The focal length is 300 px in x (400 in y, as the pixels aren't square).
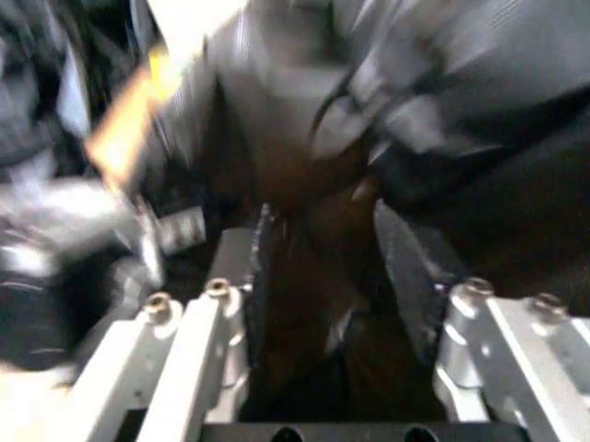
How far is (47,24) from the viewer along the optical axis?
1.925 feet

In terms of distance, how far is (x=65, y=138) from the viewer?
616mm

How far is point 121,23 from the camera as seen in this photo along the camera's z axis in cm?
74.0

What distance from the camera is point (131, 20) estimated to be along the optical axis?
762 mm

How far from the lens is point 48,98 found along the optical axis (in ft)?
1.96

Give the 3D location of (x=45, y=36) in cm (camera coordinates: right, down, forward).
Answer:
(-49.1, -28.1, 58.9)

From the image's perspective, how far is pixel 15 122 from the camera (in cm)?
59.2

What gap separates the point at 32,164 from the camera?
0.60 metres

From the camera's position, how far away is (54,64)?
595mm

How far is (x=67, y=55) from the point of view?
597 mm
